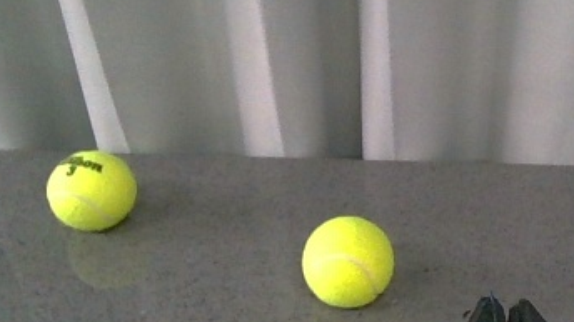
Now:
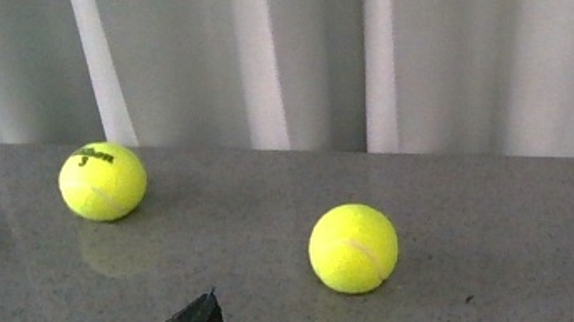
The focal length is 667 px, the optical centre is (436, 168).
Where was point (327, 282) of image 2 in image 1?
[321, 297]
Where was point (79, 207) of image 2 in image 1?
[67, 217]
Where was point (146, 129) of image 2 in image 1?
[136, 135]
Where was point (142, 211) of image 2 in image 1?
[132, 220]
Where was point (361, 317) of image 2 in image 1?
out of view
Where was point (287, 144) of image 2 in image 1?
[281, 151]
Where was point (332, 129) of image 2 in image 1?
[328, 135]
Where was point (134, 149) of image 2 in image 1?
[124, 156]
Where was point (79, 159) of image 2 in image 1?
[67, 168]
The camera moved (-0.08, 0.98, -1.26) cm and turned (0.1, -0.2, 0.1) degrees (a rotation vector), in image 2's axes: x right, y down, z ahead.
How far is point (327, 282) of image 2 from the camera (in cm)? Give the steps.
In image 1: (321, 297)
Lens distortion: small
Corrected for the turn = (321, 297) rotated by (-0.1, 0.2, -0.1) degrees = (324, 298)
Parallax in y = 298 - 282 = 16 px
Pixels from centre = 298 - 168 = 130 px
Depth = (focal length * move down - pixels from centre * move ahead) / parallax = (667 * 0.98 - 130 * (-1.26)) / 16 = (653.66 - (-163.8)) / 16 = 817.46 / 16 = 51.1 cm
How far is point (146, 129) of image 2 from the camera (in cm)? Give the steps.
In image 1: (136, 135)
Lens distortion: small
Corrected for the turn = (136, 135) rotated by (-0.1, 0.2, -0.1) degrees = (139, 137)
Parallax in y = 137 - 129 = 8 px, too small to triangulate
Depth ≈ 70.8 cm
